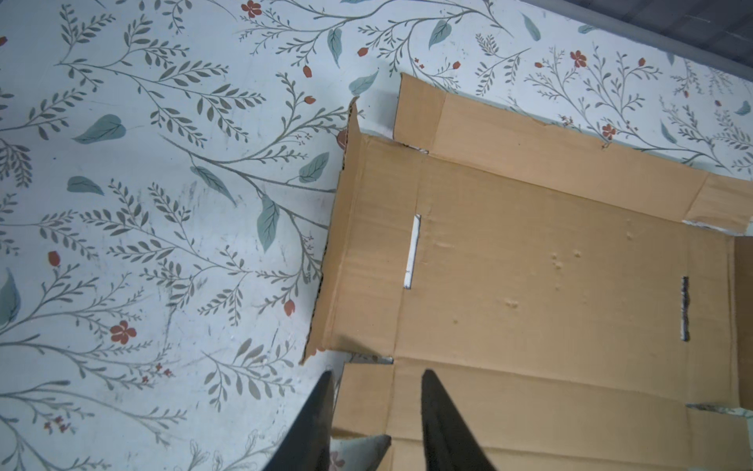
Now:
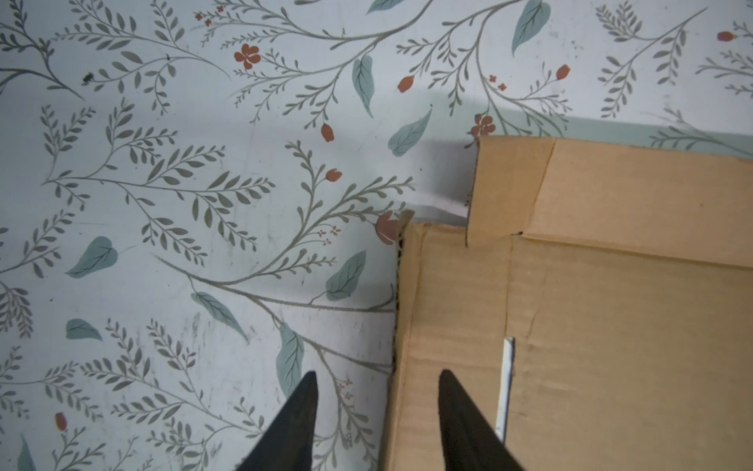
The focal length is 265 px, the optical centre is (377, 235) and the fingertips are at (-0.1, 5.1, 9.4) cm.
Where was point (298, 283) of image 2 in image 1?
[278, 168]
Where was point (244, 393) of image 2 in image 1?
[230, 242]
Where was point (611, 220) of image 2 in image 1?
[476, 149]
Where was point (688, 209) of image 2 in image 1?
[513, 146]
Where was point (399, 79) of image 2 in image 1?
[358, 47]
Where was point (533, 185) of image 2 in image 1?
[434, 118]
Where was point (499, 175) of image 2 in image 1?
[413, 100]
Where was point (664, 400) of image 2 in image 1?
[501, 255]
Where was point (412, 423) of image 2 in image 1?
[354, 260]
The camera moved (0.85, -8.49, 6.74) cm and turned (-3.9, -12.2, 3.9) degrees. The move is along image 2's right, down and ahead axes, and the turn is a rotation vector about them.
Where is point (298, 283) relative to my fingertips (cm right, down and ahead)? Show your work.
In image 1: (278, 168)
Lens distortion: small
Corrected for the turn = (278, 168) rotated by (3.9, 12.2, -3.9) degrees = (333, 158)
Shift in y = 158 - 283 = -125 px
Pixels from centre = 158 - 235 = -77 px
Depth = (focal length * move down - pixels from centre * move ahead) / shift = (265 * (-8.49) - (-77) * 6.74) / (-125) = (-2249.85 - (-518.98)) / (-125) = -1730.87 / (-125) = 13.8 cm
Right of the camera ~ -4.1 cm
Down from the camera ~ 2.3 cm
Offset = (right, down, depth) - fingertips = (-4.1, 2.3, 13.8) - (-0.1, 5.1, 9.4) = (-4.0, -2.8, 4.4) cm
If I closed now, would that point be between the fingertips? no
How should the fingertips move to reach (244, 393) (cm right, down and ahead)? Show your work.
In image 1: (230, 242)
Lens distortion: small
Corrected for the turn = (230, 242) rotated by (3.9, 12.2, -3.9) degrees = (297, 231)
Shift in y = 231 - 393 = -162 px
Pixels from centre = 231 - 235 = -4 px
Depth = (focal length * move down - pixels from centre * move ahead) / shift = (265 * (-8.49) - (-4) * 6.74) / (-162) = (-2249.85 - (-26.96)) / (-162) = -2222.89 / (-162) = 13.7 cm
Right of the camera ~ -6.9 cm
Down from the camera ~ 7.7 cm
Offset = (right, down, depth) - fingertips = (-6.9, 7.7, 13.7) - (-0.1, 5.1, 9.4) = (-6.8, 2.6, 4.3) cm
If I closed now, would that point be between the fingertips? no
